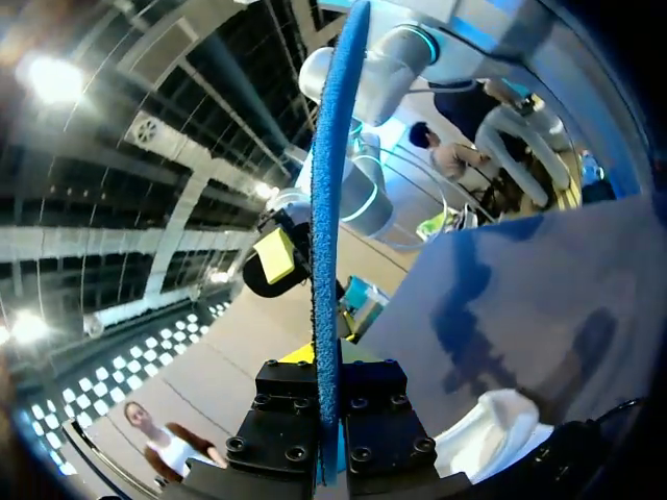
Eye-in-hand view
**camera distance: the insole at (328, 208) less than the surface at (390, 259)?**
Yes.

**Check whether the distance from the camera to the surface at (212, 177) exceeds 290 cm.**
Yes.

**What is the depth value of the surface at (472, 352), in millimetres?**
About 324 mm.

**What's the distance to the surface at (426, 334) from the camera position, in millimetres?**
About 525 mm.

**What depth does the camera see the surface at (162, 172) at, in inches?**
About 137.8 in.

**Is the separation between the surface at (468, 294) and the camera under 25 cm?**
No.

